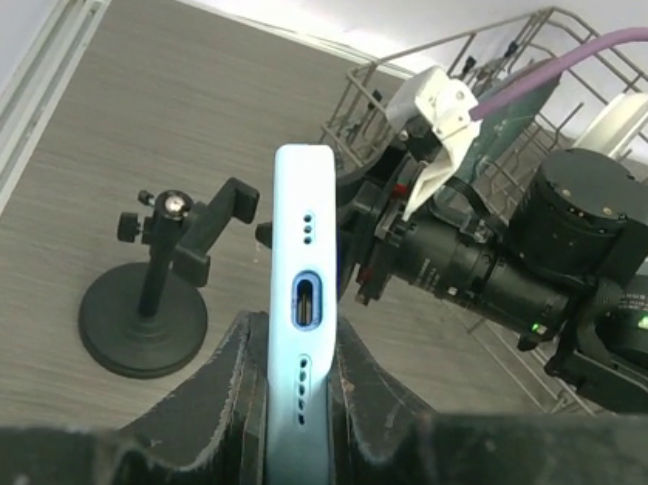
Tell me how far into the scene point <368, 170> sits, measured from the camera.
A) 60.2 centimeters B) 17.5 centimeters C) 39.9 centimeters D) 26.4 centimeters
C) 39.9 centimeters

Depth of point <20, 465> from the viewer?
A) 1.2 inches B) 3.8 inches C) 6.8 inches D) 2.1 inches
A) 1.2 inches

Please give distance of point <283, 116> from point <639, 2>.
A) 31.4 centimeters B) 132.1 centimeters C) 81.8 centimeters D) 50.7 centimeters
D) 50.7 centimeters

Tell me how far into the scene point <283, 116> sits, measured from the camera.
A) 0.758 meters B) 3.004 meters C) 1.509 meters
A) 0.758 meters

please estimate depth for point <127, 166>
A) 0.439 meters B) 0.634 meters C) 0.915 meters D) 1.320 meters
B) 0.634 meters

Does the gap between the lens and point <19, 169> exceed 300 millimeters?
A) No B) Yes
B) Yes

